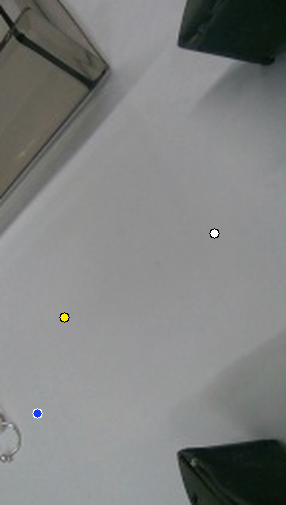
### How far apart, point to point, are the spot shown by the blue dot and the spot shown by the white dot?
Roughly 80 millimetres in a straight line.

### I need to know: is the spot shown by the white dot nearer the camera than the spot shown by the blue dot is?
yes

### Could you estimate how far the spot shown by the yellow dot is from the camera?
It's 127 millimetres away.

